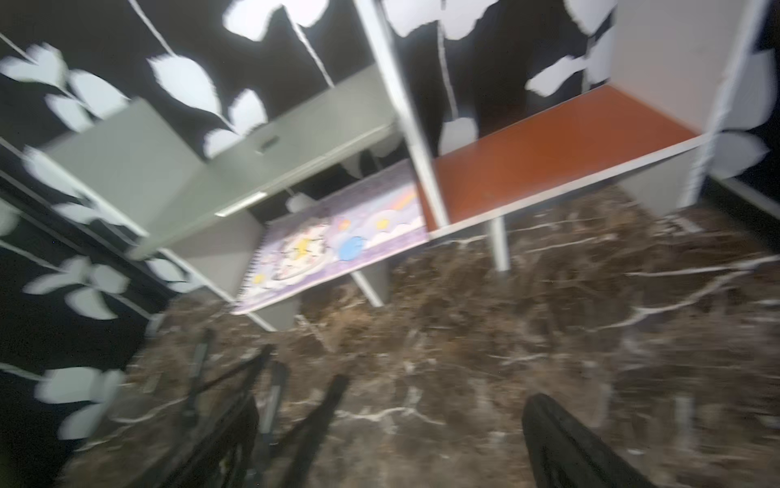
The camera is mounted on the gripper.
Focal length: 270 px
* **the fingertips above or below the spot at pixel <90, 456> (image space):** above
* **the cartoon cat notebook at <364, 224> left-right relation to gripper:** left
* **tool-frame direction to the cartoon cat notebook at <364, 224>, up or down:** down
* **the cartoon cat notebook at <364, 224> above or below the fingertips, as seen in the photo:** above
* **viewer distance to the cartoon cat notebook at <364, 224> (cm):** 37.4
